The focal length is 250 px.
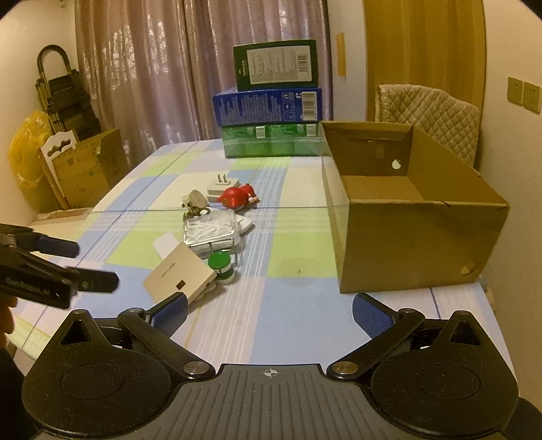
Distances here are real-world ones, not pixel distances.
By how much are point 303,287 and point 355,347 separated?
103 mm

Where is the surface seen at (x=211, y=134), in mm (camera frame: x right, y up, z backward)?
(-396, 679, -1599)

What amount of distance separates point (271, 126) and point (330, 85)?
1.038 m

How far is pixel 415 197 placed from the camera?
457 millimetres

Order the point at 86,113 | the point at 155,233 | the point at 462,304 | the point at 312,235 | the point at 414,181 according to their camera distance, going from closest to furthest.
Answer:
the point at 462,304 < the point at 312,235 < the point at 155,233 < the point at 414,181 < the point at 86,113

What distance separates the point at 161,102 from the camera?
1.508m

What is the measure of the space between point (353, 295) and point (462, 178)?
249 millimetres

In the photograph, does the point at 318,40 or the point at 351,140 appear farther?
the point at 318,40

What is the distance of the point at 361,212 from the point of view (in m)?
0.228

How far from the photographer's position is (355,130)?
478 mm

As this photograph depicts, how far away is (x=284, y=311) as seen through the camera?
0.290m

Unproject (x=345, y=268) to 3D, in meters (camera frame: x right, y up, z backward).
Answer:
(0.085, -0.039, -0.275)

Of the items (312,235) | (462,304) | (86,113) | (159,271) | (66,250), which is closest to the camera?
(66,250)

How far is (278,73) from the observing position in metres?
0.525

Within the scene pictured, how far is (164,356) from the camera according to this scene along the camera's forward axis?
2.40 inches

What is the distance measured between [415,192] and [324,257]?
28.5 cm

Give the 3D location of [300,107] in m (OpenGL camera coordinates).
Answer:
(0.078, 0.315, -0.570)

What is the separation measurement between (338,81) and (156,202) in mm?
1138

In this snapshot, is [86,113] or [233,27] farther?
[86,113]

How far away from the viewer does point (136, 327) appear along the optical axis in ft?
0.240

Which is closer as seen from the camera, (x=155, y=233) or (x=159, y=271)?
(x=159, y=271)

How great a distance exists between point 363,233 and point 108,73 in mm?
2111

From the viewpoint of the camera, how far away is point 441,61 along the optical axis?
560 mm
